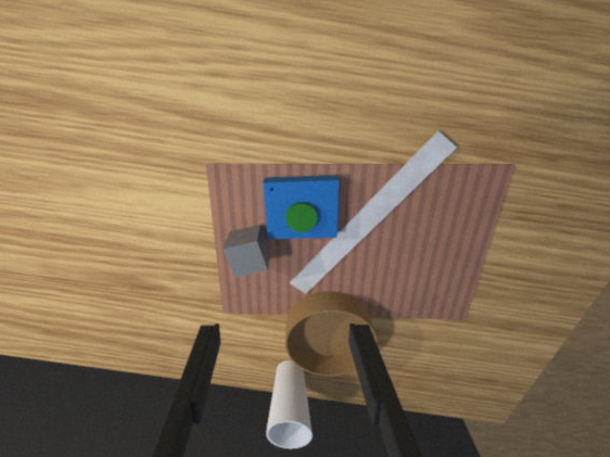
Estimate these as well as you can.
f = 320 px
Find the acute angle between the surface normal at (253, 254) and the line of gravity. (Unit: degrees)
0°
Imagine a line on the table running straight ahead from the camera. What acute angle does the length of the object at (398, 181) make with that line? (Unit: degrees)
42°
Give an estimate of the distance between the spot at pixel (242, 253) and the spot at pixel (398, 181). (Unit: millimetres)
217 mm
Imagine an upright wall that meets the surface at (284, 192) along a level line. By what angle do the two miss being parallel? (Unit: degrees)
90°
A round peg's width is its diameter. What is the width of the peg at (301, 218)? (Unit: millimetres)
40 mm
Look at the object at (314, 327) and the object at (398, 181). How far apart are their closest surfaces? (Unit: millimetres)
7 mm
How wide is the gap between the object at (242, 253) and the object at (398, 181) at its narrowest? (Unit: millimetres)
55 mm
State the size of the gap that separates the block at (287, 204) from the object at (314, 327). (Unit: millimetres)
104 mm
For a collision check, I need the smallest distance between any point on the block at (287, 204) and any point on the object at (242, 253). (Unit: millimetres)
7 mm
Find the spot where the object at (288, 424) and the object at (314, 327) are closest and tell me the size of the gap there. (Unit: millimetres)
31 mm
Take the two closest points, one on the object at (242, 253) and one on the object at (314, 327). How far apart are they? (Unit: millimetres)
95 mm
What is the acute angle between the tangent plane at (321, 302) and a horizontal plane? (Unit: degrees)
89°
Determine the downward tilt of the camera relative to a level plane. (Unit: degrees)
62°
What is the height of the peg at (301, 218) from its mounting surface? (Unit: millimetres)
7 mm
